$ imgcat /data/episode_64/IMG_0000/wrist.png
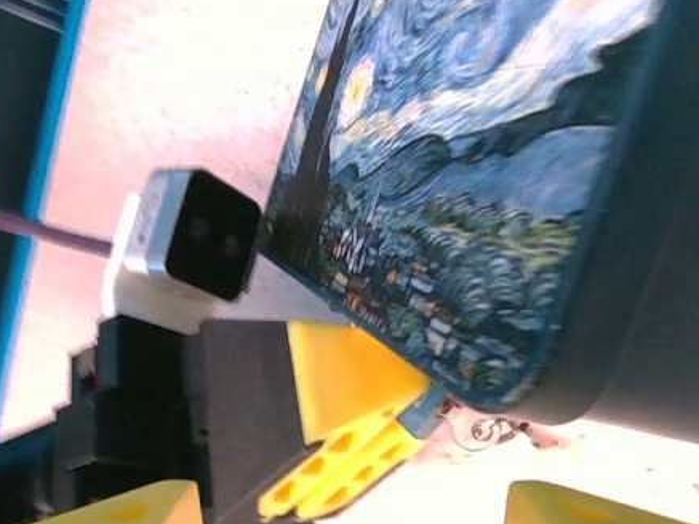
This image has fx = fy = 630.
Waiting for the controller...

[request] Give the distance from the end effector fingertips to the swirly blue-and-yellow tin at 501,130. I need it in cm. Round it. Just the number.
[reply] 7
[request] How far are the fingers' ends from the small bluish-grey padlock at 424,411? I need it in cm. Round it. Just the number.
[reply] 8
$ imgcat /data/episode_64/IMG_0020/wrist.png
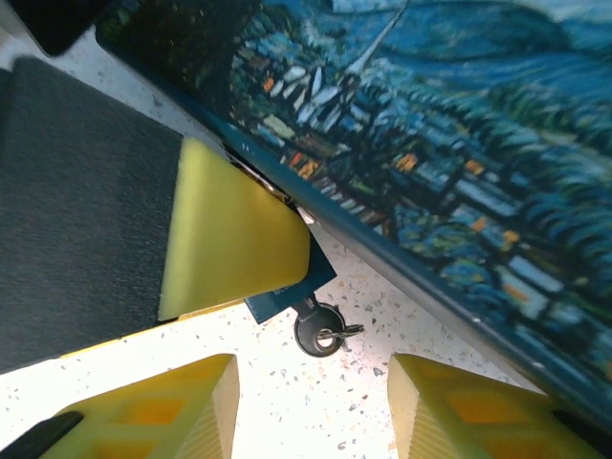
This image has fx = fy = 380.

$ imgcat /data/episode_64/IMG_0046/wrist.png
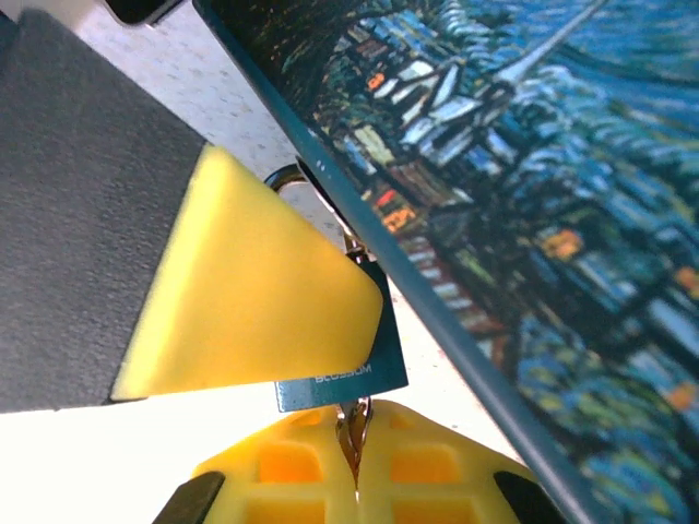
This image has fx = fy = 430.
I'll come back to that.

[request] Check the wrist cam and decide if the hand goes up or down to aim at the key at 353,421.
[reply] up
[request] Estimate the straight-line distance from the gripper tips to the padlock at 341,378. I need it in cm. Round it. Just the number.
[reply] 2
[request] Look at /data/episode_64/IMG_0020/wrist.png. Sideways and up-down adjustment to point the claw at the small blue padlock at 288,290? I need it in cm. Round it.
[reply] left 1 / up 2
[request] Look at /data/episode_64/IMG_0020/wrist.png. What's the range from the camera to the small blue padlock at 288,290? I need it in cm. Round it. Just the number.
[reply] 9
